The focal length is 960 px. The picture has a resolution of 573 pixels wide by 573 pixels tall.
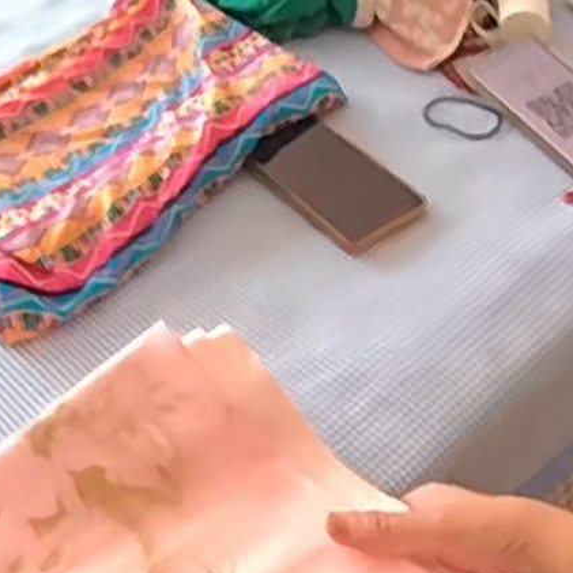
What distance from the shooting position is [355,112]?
812mm

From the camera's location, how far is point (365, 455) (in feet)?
1.95

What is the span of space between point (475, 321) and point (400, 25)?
336 millimetres

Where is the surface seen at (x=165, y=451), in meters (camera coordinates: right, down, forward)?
(-0.067, 0.091, 0.535)

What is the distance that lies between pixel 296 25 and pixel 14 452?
0.51m

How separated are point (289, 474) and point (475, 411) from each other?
0.477 ft

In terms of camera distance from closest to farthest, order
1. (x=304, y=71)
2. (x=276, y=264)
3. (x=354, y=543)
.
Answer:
1. (x=354, y=543)
2. (x=276, y=264)
3. (x=304, y=71)

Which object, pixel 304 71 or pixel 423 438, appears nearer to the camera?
pixel 423 438

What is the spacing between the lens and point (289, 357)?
25.41 inches

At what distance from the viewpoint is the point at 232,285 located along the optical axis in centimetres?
68.8

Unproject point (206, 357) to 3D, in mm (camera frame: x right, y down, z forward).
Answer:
(-47, 41, 560)

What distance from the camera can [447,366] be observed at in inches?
24.80

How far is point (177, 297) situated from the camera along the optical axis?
68.2 centimetres

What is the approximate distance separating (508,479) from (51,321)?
1.043ft

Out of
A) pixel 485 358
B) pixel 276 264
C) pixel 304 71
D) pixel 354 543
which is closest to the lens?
pixel 354 543

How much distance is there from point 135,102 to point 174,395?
1.185 ft

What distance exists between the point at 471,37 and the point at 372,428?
0.43 metres

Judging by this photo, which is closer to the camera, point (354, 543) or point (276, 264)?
point (354, 543)

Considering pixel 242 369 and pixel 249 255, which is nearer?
pixel 242 369

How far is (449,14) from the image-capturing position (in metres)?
0.87

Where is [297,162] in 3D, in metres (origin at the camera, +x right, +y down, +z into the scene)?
(0.008, -0.098, 0.759)

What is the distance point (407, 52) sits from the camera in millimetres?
861

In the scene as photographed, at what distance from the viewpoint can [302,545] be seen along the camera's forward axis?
1.659 feet
